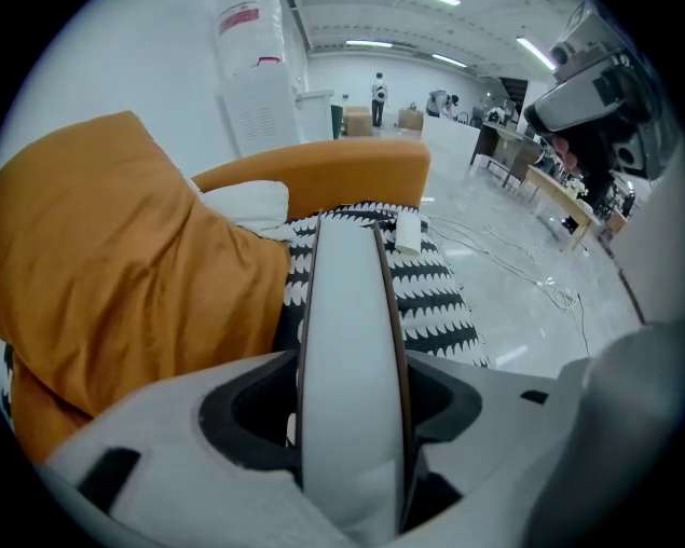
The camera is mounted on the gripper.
(1) i need the depth for the spot at pixel (281,238)
A rough figure will do. Don't use digits.
Solution: twelve inches
(2) is the spot at pixel (480,306) more distant from the lens than the spot at pixel (425,302)
Solution: yes
(3) Give me the range from the camera to the spot at pixel (435,172). A rough figure will do. Don't use digits.
Solution: sixty inches
(4) Let me check the distance from the spot at pixel (407,127) to the spot at pixel (421,346). A rough figure will do. Don't use digits.
Solution: two hundred thirteen inches
(5) Calculate the distance from the spot at pixel (310,243) to the spot at pixel (435,172). A rough figure will do. Don't use digits.
Solution: seventy-eight inches
(6) Is the distance from the camera to the spot at pixel (310,243) greater than the distance to the spot at pixel (421,346)?
Solution: yes
